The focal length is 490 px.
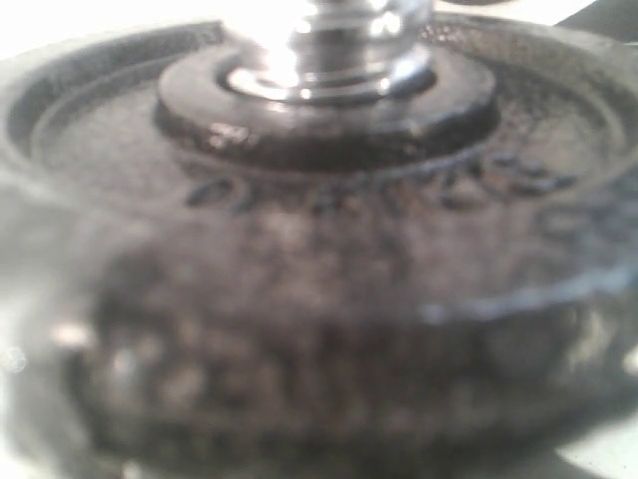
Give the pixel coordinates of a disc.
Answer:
(329,250)

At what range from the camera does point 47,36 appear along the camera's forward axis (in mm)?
267

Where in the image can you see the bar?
(329, 41)

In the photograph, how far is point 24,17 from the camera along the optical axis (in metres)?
0.27
